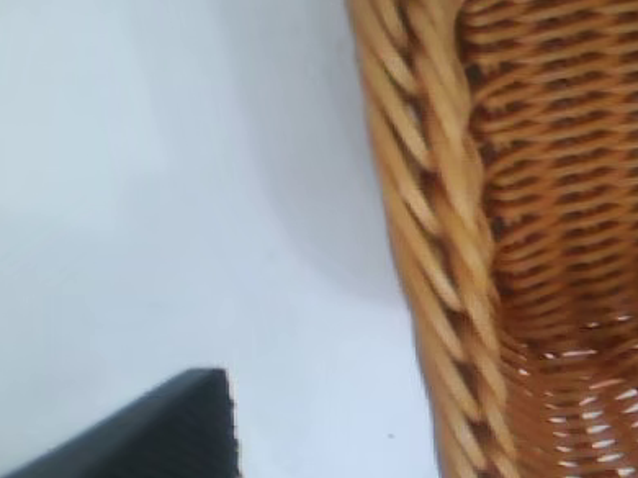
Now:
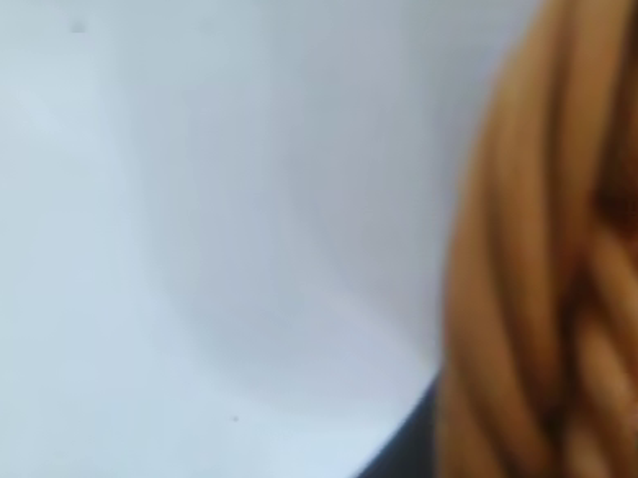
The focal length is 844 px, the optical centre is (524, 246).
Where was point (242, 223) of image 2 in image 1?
[315, 75]
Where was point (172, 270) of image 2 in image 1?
[256, 110]
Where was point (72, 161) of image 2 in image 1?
[189, 9]
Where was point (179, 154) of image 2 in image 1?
[272, 12]
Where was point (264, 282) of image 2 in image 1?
[326, 127]
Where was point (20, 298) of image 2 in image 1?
[133, 122]
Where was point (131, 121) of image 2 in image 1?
out of view
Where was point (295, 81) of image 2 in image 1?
out of view
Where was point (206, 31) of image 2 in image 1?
out of view
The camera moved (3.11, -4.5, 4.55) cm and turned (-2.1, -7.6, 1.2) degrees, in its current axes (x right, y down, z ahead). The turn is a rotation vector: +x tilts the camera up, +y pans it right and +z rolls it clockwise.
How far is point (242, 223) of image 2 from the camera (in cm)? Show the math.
In image 1: (315, 75)
Lens distortion: small
Without the rotation = (315, 75) rotated by (2.1, 7.6, -1.2) degrees = (426, 50)
Shift in x = 426 - 242 = 184 px
Pixels from centre = 426 - 524 = -98 px
Depth = (focal length * move right - pixels from centre * move ahead) / shift = (844 * 3.11 - (-98) * 4.55) / 184 = (2624.84 - (-445.9)) / 184 = 3070.74 / 184 = 16.7 cm
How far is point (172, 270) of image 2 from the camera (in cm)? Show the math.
In image 1: (256, 110)
Lens distortion: small
Without the rotation = (256, 110) rotated by (2.1, 7.6, -1.2) degrees = (371, 87)
Shift in x = 371 - 172 = 199 px
Pixels from centre = 371 - 524 = -153 px
Depth = (focal length * move right - pixels from centre * move ahead) / shift = (844 * 3.11 - (-153) * 4.55) / 199 = (2624.84 - (-696.15)) / 199 = 3320.99 / 199 = 16.7 cm
